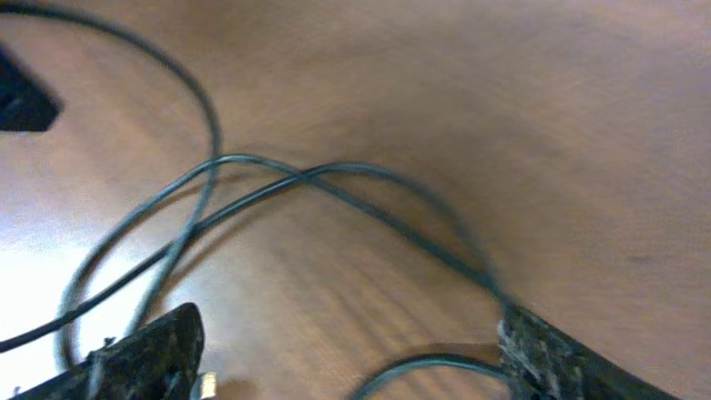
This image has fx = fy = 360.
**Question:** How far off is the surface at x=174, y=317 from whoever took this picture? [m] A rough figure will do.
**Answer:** approx. 0.08 m

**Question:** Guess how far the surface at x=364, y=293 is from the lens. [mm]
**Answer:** approx. 209 mm

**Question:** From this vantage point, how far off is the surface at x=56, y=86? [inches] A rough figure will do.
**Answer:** approx. 14 in

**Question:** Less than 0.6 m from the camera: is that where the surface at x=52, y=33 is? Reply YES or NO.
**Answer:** YES

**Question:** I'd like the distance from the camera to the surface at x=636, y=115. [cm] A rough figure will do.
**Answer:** approx. 22 cm

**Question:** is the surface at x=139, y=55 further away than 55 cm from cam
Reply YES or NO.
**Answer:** NO

